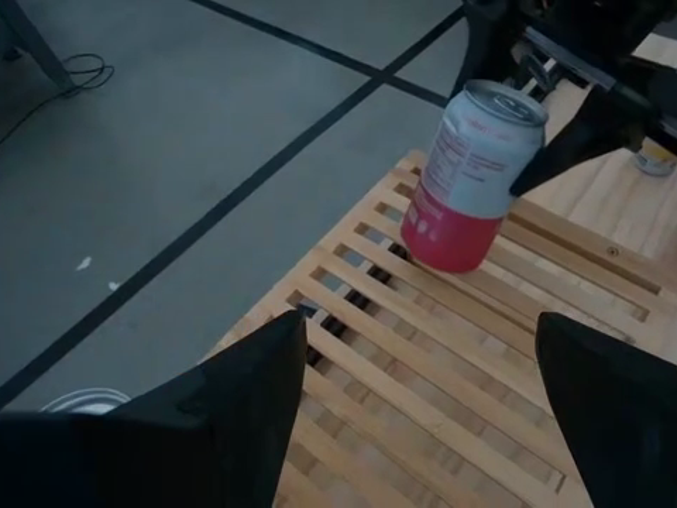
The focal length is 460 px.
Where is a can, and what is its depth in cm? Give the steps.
Location: (473, 178)
Edge pixels: (426, 263), (513, 89)
Size in the image = √((513 - 426)² + (263 - 89)²) = 195 px
True size ≈ 12.7 cm
Depth = focal length · true size / size in the image = 460 · 12.7 / 195 = 30.0 cm
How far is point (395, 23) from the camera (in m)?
2.47
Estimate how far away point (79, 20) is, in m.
2.65
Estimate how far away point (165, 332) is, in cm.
147.1
